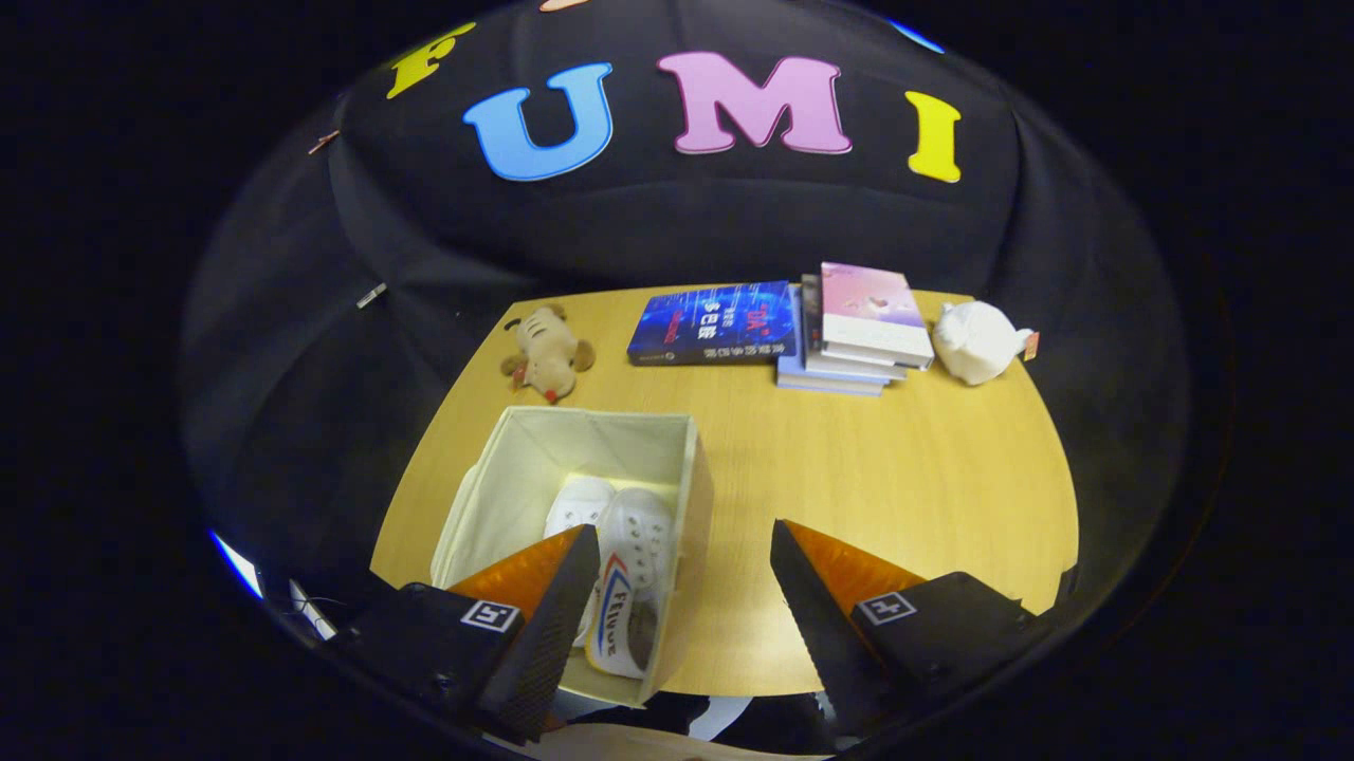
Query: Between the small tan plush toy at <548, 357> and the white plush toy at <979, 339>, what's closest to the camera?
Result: white plush toy
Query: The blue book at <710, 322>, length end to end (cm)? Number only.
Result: 26.3
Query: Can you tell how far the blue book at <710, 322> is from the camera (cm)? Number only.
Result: 53.7
